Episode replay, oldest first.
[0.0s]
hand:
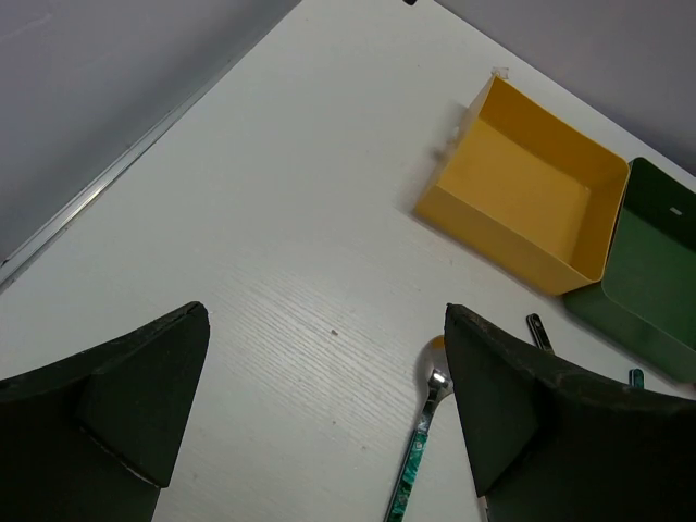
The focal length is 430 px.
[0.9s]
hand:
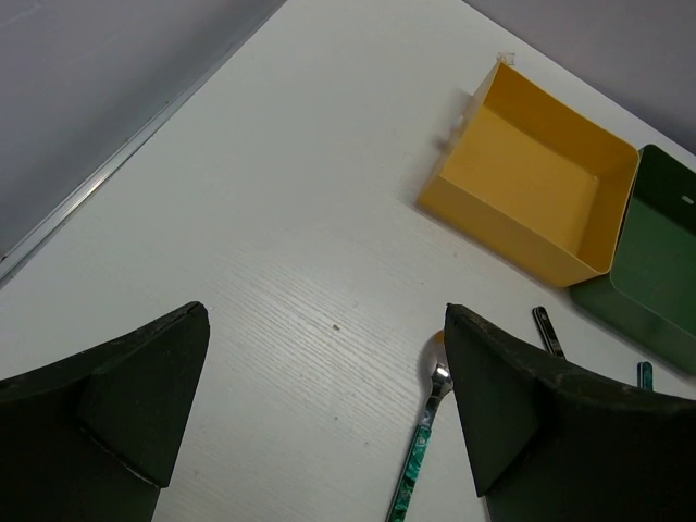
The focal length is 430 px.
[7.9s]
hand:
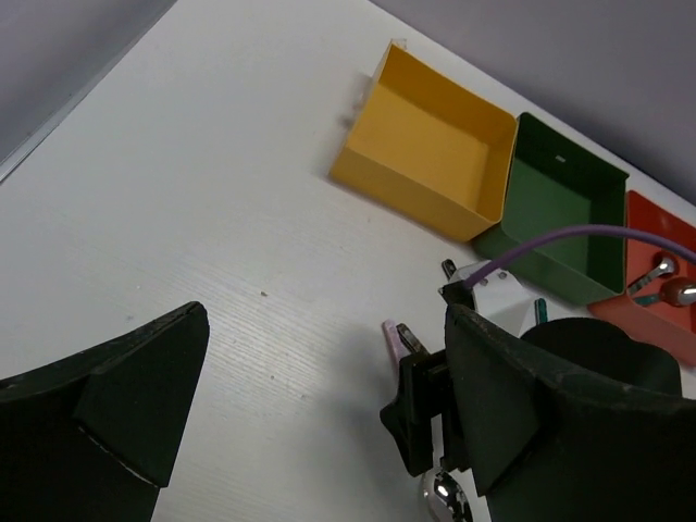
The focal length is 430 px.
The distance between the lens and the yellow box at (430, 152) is 564 mm.
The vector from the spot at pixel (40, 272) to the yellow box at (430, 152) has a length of 454 mm.
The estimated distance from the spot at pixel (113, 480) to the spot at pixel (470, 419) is 89 mm.
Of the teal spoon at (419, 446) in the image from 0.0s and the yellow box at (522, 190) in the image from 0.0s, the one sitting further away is the yellow box.
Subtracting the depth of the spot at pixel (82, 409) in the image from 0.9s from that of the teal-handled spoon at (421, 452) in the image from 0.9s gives 290 mm.
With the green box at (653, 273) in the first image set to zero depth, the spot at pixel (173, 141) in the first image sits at -96 mm.
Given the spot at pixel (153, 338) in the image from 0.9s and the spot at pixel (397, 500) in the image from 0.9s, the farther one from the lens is the spot at pixel (397, 500) in the image from 0.9s.
